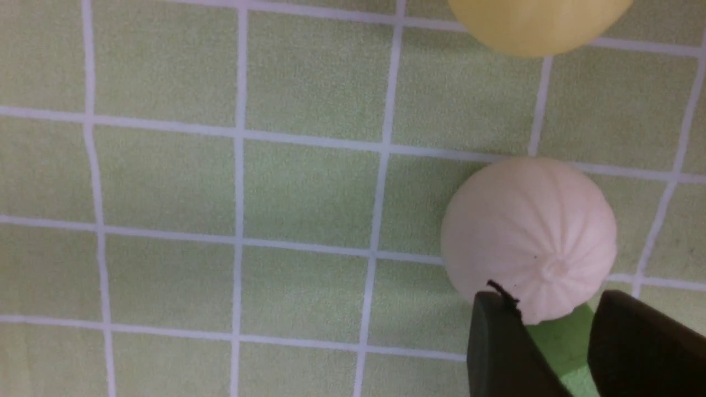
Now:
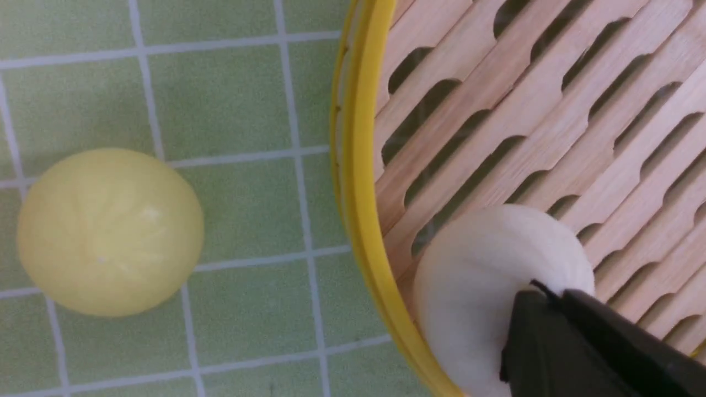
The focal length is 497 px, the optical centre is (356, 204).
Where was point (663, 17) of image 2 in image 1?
out of view
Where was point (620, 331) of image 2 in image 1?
on the gripper
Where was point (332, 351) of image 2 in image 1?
[679, 186]
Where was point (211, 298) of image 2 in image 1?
[573, 86]
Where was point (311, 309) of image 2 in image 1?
[676, 129]
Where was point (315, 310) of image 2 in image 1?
[680, 132]
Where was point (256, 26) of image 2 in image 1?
out of view
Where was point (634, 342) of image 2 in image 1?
on the gripper
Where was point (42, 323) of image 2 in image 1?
[383, 69]
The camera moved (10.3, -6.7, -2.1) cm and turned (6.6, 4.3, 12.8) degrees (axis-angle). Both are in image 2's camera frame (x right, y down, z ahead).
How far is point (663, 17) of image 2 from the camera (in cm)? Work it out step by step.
Match in image 1: out of view, so can't triangulate
Depth by eye ≈ 16.1 cm
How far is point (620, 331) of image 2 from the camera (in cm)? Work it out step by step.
Match in image 1: it moves with the camera, so can't triangulate
Depth by eye ≈ 8.8 cm
